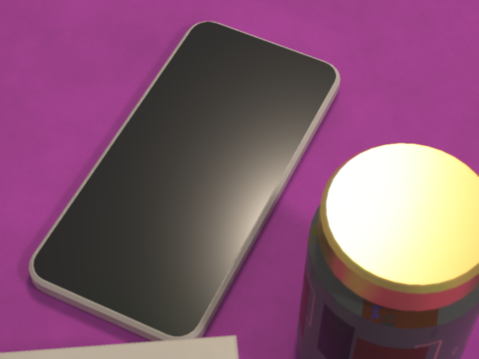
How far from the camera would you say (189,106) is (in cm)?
47.6

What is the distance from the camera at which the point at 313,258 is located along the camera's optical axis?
354 mm

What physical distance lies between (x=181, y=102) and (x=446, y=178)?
0.529 ft

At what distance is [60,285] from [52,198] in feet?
0.158

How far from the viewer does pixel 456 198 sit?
0.345 m

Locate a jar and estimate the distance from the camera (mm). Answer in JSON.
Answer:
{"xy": [393, 258], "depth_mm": 332}

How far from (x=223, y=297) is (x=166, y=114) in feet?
0.299

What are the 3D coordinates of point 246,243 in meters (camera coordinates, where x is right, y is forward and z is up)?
(0.003, 0.436, -0.026)

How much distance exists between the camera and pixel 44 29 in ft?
1.682

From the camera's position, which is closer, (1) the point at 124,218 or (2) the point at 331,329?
(2) the point at 331,329

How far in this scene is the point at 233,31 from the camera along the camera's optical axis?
503 millimetres

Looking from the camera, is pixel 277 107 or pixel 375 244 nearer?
pixel 375 244

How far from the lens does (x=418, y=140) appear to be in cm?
47.7

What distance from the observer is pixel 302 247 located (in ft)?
1.459

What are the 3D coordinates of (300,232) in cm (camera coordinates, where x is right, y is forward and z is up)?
(2.5, 44.9, -2.2)

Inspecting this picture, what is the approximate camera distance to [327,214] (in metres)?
0.341

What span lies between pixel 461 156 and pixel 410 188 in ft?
0.437

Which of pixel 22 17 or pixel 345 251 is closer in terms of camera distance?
pixel 345 251
